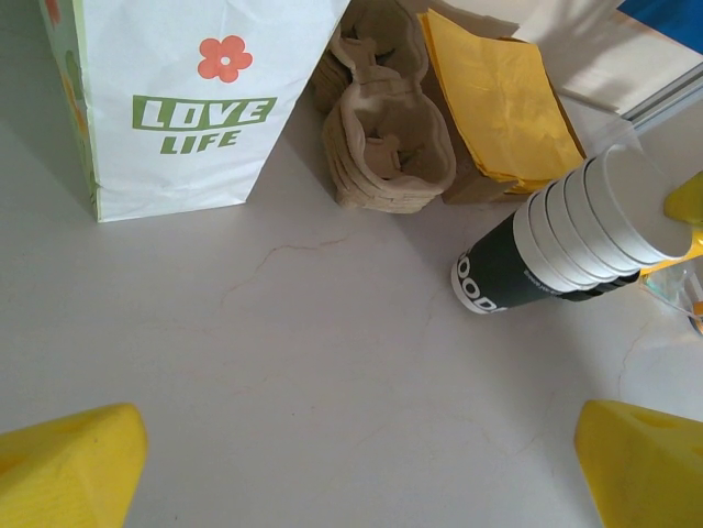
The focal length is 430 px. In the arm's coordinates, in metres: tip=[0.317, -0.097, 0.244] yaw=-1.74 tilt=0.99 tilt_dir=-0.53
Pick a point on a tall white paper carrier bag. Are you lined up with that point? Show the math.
Tall white paper carrier bag: at (183, 88)
Where the gripper would land if lowered vertically: (192, 457)
Gap right in the image ≈ -0.049 m
Gap up in the image ≈ 0.158 m
Image right, in the arm's axes = (cos(yaw), sin(yaw)) = (cos(-1.74), sin(-1.74)) = (-0.168, -0.986)
Image up, in the arm's axes = (-sin(yaw), cos(yaw)) = (0.986, -0.168)
Move = gap right · image right + gap up · image up = -0.049 · (-0.168, -0.986) + 0.158 · (0.986, -0.168) = (0.164, 0.022) m
Goal = tip + move = (0.317, -0.097) + (0.164, 0.022) = (0.481, -0.075) m
Length of the move = √(0.164² + 0.022²) = 0.165 m
Lined up (within 0.02 m)? 0.165 ≥ 0.02, so no
